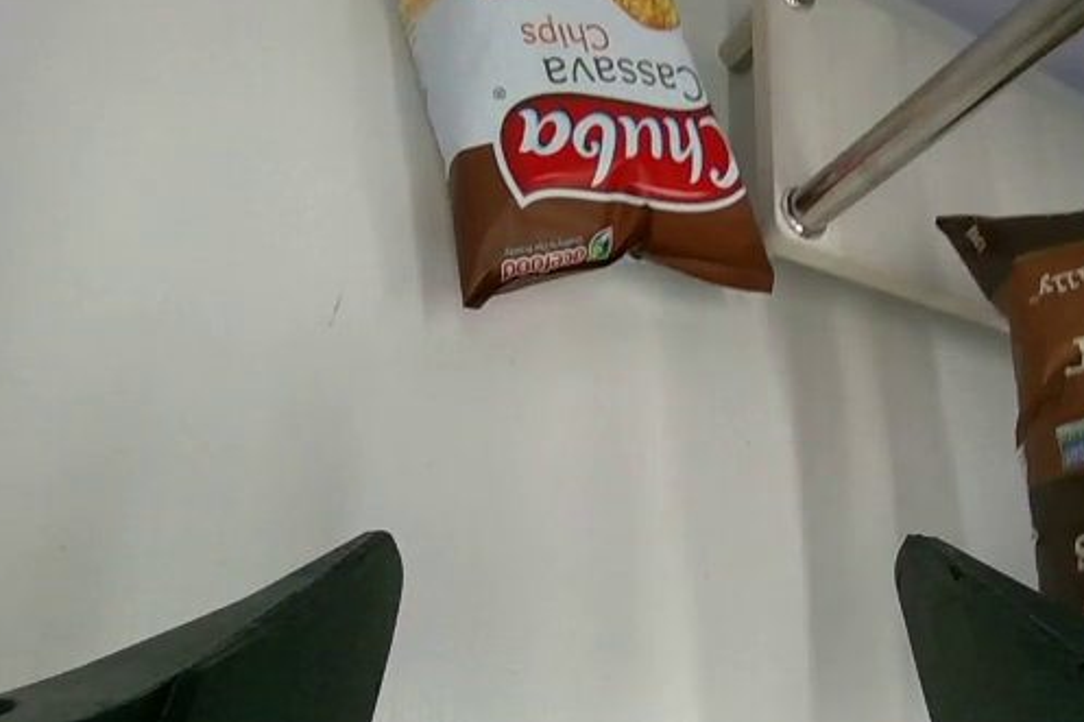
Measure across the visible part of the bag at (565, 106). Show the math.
True size ≈ 13.3 cm
Opposite edges: (436, 135), (698, 77)
Apparent size = √((698 − 436)² + (135 − 77)²) = 268 px
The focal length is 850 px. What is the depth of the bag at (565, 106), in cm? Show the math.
Depth = focal length × true size ÷ apparent size = 850 × 13.3 ÷ 268 = 42.2 cm
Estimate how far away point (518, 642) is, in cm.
37.7
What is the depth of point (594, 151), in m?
0.385
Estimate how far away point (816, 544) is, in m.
0.477
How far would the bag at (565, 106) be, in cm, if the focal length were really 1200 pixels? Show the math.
Depth = focal length × true size ÷ apparent size = 1200 × 13.3 ÷ 268 = 59.6 cm
